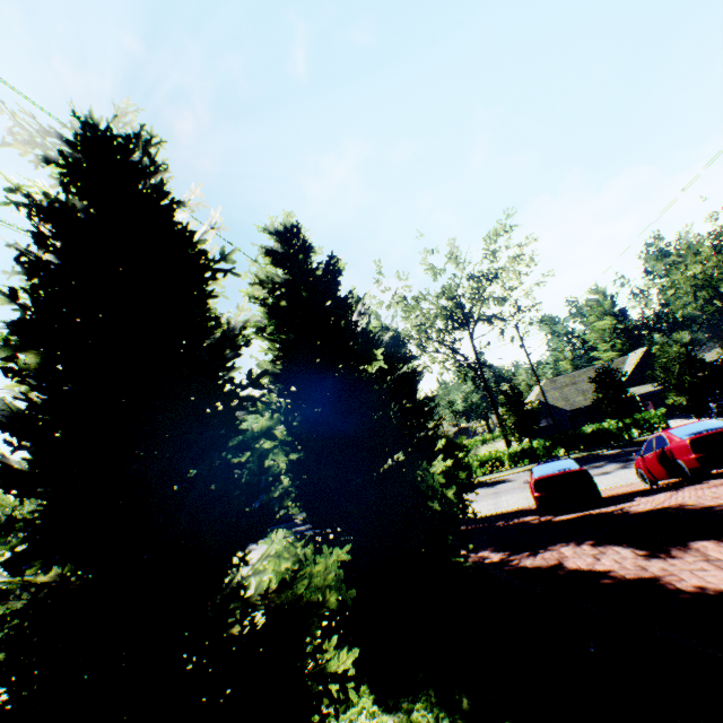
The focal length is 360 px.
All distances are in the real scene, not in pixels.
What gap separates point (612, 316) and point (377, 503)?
269 ft

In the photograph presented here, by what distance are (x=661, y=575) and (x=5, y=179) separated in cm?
1000

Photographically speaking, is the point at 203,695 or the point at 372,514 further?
the point at 372,514

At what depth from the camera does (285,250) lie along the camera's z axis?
34.0ft

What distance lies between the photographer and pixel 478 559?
8289 mm

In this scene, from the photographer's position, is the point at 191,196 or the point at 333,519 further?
the point at 333,519

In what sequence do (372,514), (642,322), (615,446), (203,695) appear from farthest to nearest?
(642,322)
(615,446)
(372,514)
(203,695)

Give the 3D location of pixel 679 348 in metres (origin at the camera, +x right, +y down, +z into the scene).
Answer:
(17.53, -0.72, 19.92)

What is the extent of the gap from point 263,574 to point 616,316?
8535cm

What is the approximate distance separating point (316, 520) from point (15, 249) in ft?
25.5

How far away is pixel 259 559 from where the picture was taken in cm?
508

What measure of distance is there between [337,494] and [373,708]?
12.4 feet

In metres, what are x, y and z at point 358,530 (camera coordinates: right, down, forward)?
(-0.07, 4.05, 8.67)

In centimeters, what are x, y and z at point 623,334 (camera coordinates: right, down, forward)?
(5082, -516, 7025)

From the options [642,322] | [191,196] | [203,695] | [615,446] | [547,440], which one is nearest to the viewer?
[203,695]

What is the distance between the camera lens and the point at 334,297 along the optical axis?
9.36 m

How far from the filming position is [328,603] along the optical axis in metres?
3.99

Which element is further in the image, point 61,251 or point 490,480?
point 490,480

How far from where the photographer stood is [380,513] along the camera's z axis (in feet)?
25.2

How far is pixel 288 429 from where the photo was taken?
9078 mm

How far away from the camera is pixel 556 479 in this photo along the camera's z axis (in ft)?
37.0

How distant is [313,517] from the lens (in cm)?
891

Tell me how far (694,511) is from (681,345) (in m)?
17.0
